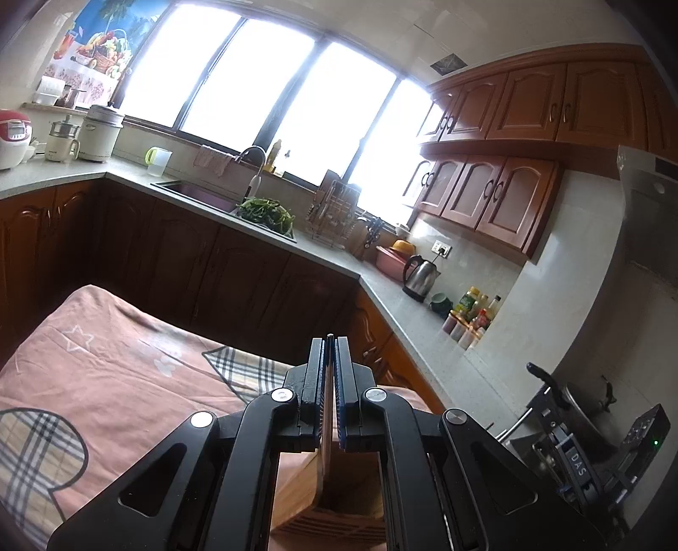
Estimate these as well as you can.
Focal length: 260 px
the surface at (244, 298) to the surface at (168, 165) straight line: 1.068 m.
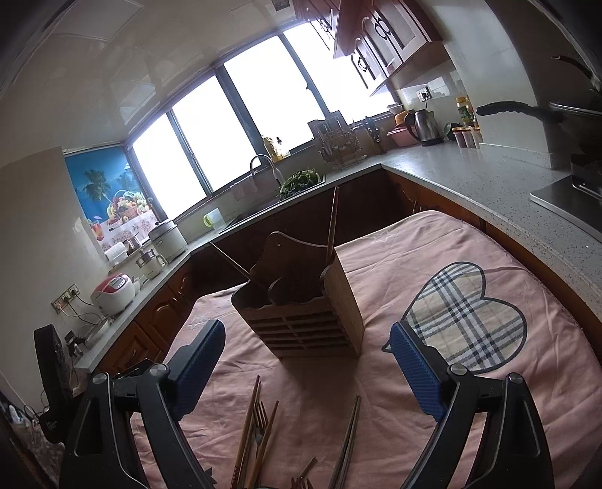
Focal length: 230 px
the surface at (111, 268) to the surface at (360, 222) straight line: 1.880 m.
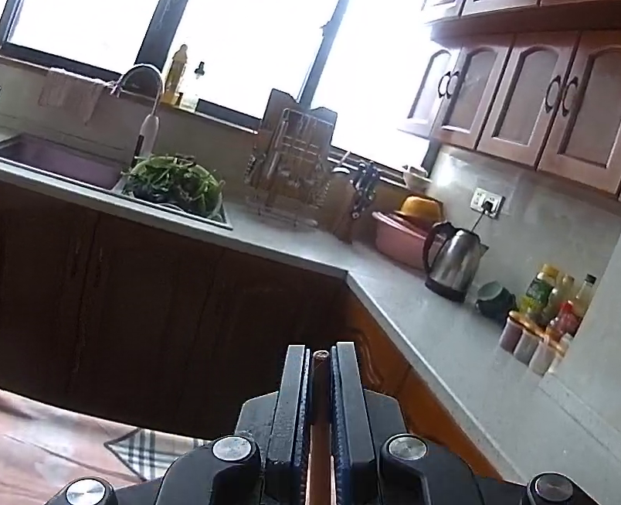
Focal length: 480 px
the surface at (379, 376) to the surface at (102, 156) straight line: 1.225 m.
